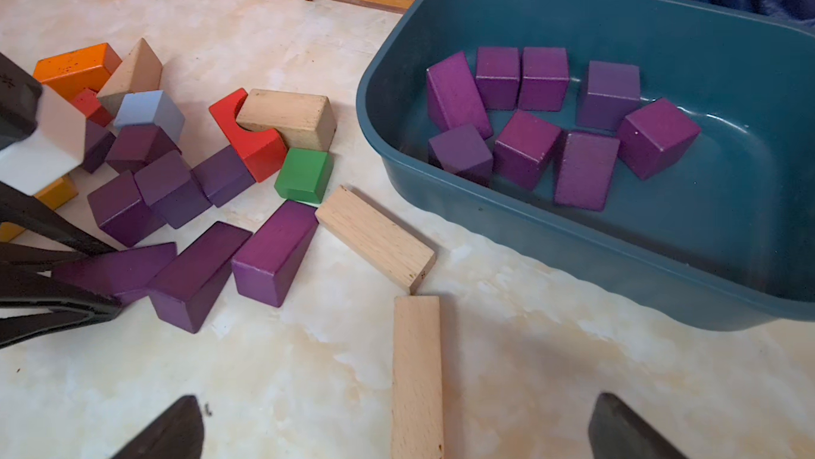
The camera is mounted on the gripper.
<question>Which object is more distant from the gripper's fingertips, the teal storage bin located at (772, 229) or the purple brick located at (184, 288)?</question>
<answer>the teal storage bin</answer>
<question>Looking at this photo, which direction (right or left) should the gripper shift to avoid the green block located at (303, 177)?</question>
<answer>right</answer>
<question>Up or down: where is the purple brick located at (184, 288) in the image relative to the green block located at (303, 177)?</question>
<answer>down</answer>
